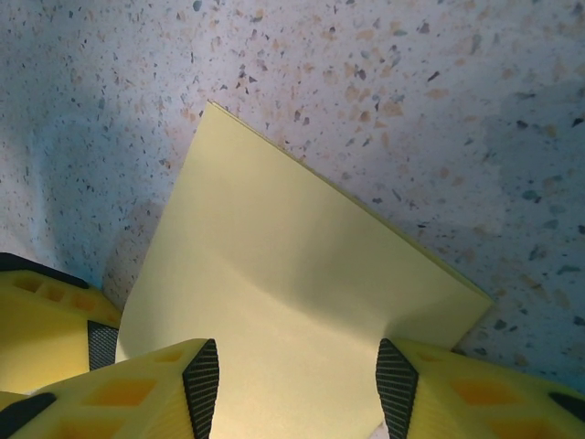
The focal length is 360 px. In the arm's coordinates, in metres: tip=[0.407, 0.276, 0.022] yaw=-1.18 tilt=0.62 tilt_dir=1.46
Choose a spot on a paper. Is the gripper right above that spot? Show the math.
Paper: pixel (292, 274)
Going straight down, the gripper lands at: (320, 337)
Error right in the image ≈ -0.009 m
Error up in the image ≈ 0.018 m
Image right, in the arm's axes = (cos(yaw), sin(yaw)) = (cos(-1.18), sin(-1.18)) = (0.381, -0.925)
Image up, in the arm's axes = (-sin(yaw), cos(yaw)) = (0.925, 0.381)
Move = error right · image right + error up · image up = -0.009 · (0.381, -0.925) + 0.018 · (0.925, 0.381) = (0.013, 0.015) m
Goal = tip + move = (0.407, 0.276) + (0.013, 0.015) = (0.420, 0.291) m
Distance to move = √(0.013² + 0.015²) = 0.01985 m
Lined up (within 0.02 m)? 0.01985 < 0.02, so yes
